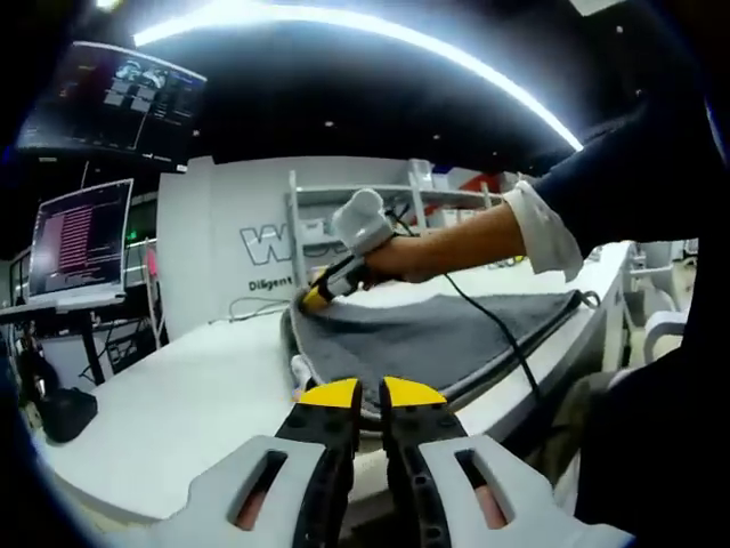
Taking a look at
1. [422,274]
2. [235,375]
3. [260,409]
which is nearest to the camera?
[260,409]

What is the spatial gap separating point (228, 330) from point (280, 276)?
2.255m

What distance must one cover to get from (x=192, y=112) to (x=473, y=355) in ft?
2.673

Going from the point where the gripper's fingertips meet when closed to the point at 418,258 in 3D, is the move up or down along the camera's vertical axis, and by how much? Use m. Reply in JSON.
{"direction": "up", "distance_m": 0.070}

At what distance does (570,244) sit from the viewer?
21.2 cm

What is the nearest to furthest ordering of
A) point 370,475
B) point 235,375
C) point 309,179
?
point 370,475 < point 235,375 < point 309,179

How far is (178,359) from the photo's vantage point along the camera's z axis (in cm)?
31.8

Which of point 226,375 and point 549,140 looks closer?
point 226,375

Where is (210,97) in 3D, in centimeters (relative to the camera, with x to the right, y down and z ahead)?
(-153.6, -170.1, 148.4)

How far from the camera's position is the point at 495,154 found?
3.690m

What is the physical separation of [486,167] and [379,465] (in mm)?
5250

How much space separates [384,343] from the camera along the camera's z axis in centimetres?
26.7

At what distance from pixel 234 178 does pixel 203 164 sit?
47.2cm

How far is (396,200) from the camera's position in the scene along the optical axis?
336.7cm

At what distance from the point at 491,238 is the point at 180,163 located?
2.225ft

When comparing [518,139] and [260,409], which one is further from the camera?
[518,139]

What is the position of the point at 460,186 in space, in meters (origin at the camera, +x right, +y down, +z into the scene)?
(1.716, -1.641, 4.141)

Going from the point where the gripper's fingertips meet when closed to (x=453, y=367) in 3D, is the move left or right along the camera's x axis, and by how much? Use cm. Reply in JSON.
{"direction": "right", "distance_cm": 6.9}

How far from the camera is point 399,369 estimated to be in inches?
7.42

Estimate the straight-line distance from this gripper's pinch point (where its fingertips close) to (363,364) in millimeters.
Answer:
90

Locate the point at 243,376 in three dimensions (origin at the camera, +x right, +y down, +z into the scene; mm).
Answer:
(-149, 122, 242)

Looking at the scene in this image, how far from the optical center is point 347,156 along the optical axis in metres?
3.263

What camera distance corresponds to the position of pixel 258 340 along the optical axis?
0.432m

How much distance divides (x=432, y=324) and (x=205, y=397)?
28.9cm

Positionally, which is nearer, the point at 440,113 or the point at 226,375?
the point at 226,375

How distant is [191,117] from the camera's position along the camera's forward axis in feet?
1.383

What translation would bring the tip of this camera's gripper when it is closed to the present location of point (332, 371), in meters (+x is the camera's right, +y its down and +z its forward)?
(-0.028, 0.030, 0.063)
